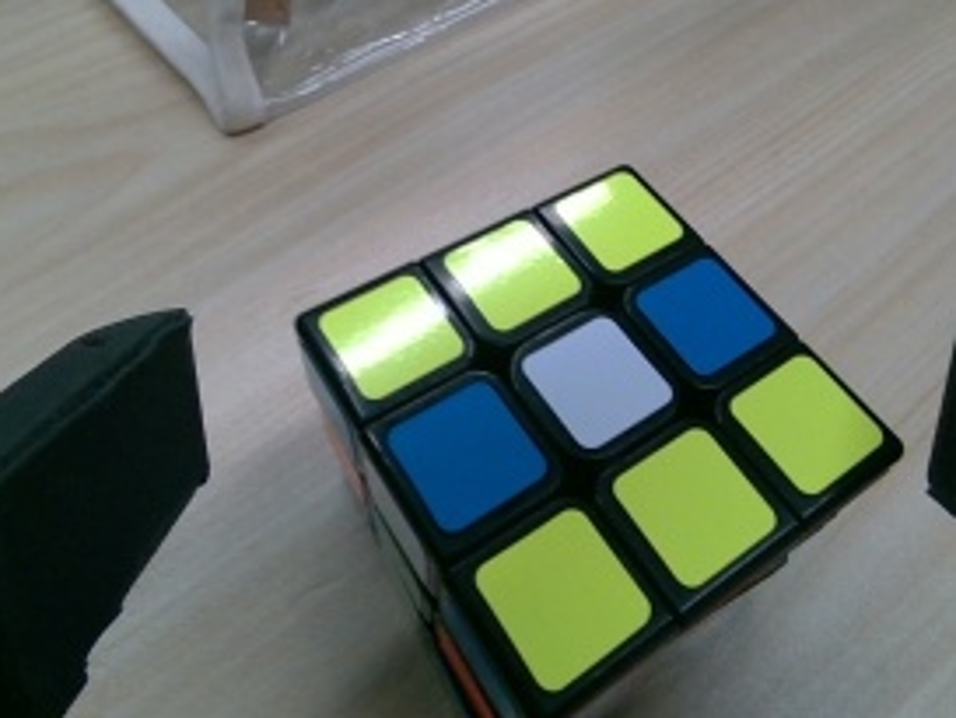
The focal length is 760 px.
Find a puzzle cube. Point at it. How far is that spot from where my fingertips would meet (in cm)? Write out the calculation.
Where the fingertips would meet: pixel (562, 352), depth ≈ 11.4 cm
Puzzle cube: pixel (597, 422), depth ≈ 9.5 cm
Forward = object depth - fingertip depth = 9.5 - 11.4 = -1.9 cm
Right of the fingertips ≈ 0.3 cm
Down from the fingertips ≈ 0.8 cm
Total distance = √(forward² + right² + down²) = √((-1.9)² + 0.3² + 0.8²) = 2.1 cm
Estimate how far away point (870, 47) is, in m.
0.23
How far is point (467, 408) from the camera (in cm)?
9.5
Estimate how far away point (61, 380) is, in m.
0.07
